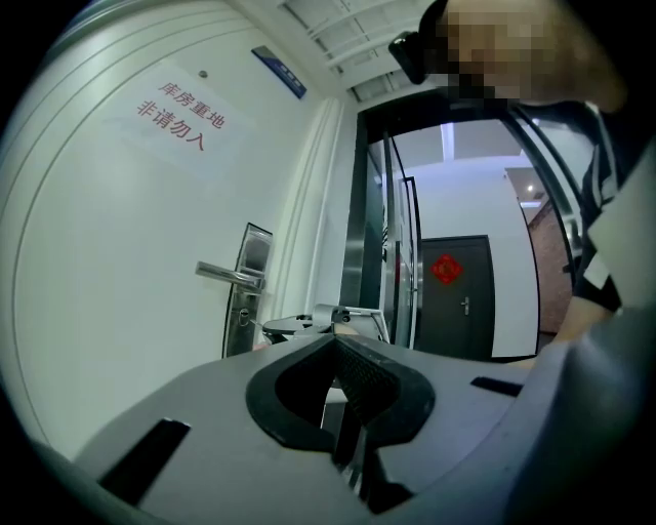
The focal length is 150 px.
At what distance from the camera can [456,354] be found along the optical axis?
203.3 cm

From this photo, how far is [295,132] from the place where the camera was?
44.3cm

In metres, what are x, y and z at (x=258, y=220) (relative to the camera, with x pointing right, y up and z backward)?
(-0.171, 0.098, -0.347)

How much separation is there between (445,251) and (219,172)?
11.529 ft

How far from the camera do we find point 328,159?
51.9 centimetres

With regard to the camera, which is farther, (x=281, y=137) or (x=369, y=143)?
(x=369, y=143)

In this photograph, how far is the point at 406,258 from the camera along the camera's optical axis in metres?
0.89

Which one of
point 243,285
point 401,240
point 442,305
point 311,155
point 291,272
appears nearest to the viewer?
point 243,285

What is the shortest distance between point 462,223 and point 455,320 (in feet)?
6.42

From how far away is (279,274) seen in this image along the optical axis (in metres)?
0.36

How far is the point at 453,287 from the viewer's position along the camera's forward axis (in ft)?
7.96

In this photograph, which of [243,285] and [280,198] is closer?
[243,285]

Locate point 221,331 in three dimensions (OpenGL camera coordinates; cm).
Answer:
(-21.9, -14.3, -26.0)

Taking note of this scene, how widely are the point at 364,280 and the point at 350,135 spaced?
32.70 inches

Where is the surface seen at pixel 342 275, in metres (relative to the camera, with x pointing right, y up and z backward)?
(0.051, -0.054, -0.594)

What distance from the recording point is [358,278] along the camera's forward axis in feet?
1.84

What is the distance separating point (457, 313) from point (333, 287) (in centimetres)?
298.9

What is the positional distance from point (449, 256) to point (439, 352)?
5.986ft

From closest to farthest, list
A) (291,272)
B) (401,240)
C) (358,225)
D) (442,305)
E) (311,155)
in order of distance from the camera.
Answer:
(291,272), (311,155), (358,225), (401,240), (442,305)

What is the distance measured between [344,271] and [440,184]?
13.199 feet

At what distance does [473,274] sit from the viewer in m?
2.27

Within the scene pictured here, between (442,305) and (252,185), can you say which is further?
(442,305)

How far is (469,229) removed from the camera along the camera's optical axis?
2469 millimetres
